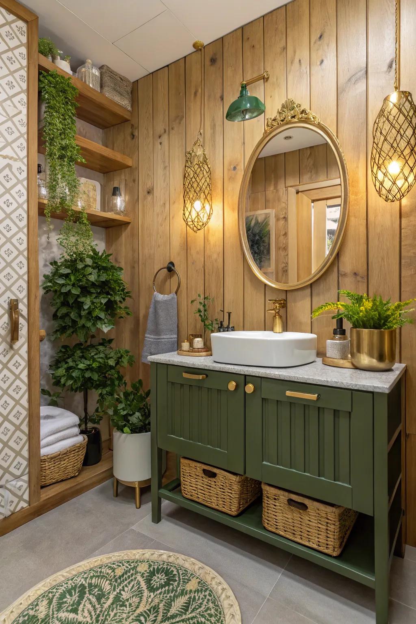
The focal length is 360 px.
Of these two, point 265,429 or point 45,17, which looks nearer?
point 265,429

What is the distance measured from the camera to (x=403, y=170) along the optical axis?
150 cm

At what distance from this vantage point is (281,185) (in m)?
1.85

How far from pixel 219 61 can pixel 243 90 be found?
1.75 ft

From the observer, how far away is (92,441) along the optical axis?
7.53 ft

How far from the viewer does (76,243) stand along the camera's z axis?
84.1 inches

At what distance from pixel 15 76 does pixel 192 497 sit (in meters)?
2.21

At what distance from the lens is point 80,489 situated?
209 cm

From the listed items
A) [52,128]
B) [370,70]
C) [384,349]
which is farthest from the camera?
[52,128]

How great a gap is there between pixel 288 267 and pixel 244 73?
112 centimetres

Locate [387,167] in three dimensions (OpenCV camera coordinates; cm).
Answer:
(76, -61, 153)

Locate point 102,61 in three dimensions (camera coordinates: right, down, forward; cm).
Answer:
(-67, -160, 232)

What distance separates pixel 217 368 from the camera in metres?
1.55

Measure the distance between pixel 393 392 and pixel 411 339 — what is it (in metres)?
0.33

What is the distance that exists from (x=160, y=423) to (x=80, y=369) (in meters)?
0.63

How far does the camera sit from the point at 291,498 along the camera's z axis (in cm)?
143

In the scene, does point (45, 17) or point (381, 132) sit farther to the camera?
point (45, 17)

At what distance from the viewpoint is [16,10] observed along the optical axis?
5.69 ft

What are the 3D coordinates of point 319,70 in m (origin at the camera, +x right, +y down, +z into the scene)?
(0.54, -1.17, 1.75)

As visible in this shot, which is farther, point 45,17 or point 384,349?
point 45,17

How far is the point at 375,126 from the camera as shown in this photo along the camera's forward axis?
154cm

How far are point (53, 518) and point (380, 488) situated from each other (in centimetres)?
159

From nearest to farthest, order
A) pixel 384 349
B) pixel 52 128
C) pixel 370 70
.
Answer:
pixel 384 349, pixel 370 70, pixel 52 128
